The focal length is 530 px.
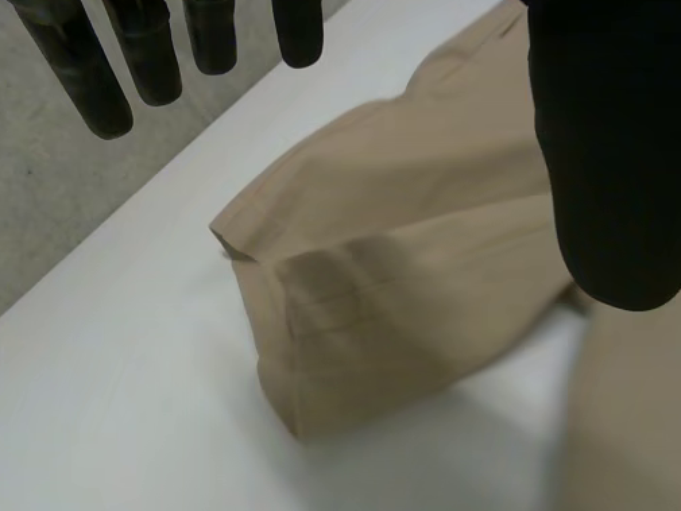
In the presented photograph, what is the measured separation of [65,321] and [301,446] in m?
0.341

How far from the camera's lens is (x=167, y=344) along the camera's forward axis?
37.0cm

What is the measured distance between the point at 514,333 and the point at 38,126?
563mm

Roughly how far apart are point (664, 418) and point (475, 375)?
6.9 centimetres

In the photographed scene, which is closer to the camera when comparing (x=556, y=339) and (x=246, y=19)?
(x=556, y=339)

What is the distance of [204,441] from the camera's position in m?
0.286

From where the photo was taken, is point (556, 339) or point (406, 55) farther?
point (406, 55)

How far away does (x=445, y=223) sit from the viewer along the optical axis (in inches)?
11.91

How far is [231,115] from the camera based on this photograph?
2.187ft

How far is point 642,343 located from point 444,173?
161mm

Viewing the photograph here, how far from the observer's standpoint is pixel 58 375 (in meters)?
0.423

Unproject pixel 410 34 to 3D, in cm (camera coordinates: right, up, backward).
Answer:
(7.0, 22.3, -53.2)

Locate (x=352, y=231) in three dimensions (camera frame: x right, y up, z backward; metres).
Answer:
(0.008, 0.016, -0.352)

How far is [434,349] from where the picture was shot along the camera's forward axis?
252 mm

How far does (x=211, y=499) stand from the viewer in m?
0.256

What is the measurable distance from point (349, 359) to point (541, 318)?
0.310ft

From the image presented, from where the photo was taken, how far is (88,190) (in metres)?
0.621

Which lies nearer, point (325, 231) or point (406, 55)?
point (325, 231)

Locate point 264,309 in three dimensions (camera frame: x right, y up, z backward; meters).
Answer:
(-0.049, -0.034, -0.338)

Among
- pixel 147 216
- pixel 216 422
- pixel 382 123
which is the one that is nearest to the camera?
pixel 216 422

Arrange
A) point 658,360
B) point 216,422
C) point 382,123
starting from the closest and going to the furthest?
point 658,360 → point 216,422 → point 382,123

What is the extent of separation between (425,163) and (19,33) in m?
0.474

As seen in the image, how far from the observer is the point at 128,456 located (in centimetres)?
30.9
